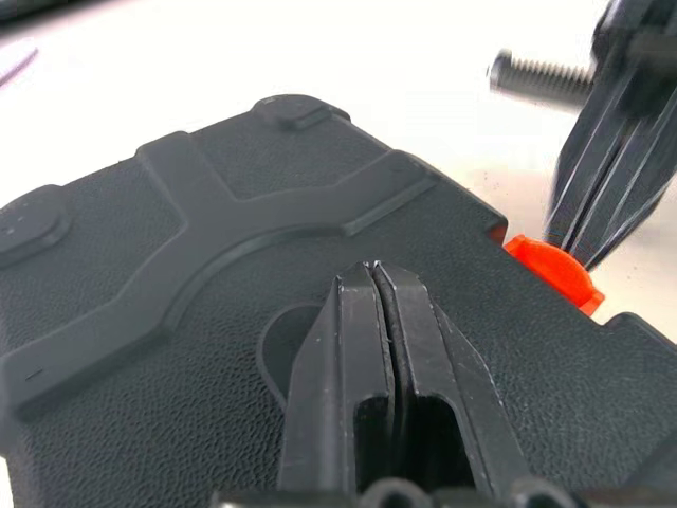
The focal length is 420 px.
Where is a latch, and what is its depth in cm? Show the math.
Position in the image: (555, 274)
Edges: (516, 235), (601, 303)
Span in the image = √((601 - 516)² + (303 - 235)²) = 109 px
Actual span ≈ 2.9 cm
Depth = focal length · actual span / span in the image = 420 · 2.9 / 109 = 11.2 cm
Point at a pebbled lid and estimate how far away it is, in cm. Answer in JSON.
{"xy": [159, 348], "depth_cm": 10.1}
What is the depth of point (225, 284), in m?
0.113
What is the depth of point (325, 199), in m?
0.132
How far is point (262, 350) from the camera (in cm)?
9.7
